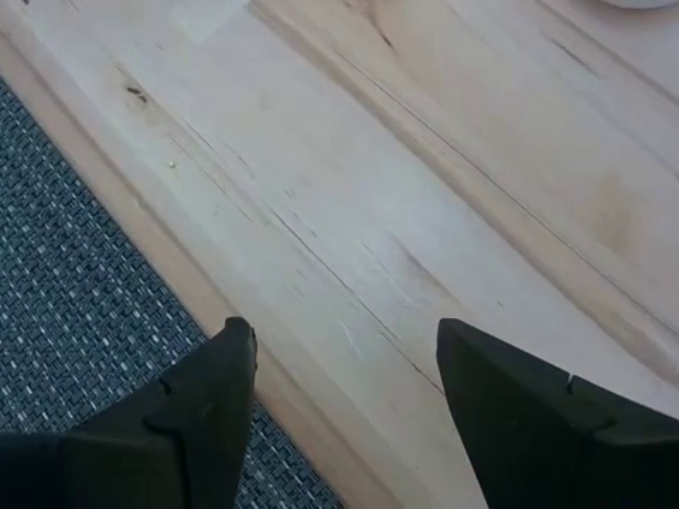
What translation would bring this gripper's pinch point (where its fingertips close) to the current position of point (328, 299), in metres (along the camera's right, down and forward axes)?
(-0.006, -0.006, 0.032)

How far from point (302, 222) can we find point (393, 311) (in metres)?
0.040

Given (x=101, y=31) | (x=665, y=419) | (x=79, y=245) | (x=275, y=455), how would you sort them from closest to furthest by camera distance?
(x=665, y=419) → (x=275, y=455) → (x=79, y=245) → (x=101, y=31)

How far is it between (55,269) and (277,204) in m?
0.078

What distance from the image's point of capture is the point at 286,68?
164 mm

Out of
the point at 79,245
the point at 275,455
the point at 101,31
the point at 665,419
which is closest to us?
the point at 665,419

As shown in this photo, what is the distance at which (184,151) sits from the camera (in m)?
0.158

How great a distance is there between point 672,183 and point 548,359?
6.6 cm

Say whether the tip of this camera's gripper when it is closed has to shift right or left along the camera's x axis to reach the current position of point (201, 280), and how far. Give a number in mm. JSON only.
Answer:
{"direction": "left", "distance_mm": 47}

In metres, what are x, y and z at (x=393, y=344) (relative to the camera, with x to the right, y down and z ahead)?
(0.016, 0.026, 0.137)

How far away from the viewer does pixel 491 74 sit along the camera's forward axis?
15.8 cm

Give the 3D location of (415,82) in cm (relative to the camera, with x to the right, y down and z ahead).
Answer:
(2.5, -5.8, 15.9)

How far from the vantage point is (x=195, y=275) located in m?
0.146

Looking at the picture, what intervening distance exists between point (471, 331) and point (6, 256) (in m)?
0.153

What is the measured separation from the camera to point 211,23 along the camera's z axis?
17.1cm

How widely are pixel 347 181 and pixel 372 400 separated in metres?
0.068

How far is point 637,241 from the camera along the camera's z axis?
14.1cm

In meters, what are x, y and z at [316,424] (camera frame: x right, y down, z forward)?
(-0.007, 0.049, 0.132)

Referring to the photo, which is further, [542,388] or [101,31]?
[101,31]

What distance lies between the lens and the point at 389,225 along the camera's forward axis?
0.147 m

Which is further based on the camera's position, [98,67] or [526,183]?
[98,67]

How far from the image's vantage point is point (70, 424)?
13.5 cm

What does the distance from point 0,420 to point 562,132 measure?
0.199 m

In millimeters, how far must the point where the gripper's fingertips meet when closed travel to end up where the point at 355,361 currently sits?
29

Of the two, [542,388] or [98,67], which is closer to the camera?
[542,388]

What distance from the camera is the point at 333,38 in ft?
0.544

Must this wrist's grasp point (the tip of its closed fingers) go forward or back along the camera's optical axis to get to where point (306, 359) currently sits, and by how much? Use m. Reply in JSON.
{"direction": "forward", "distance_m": 0.027}
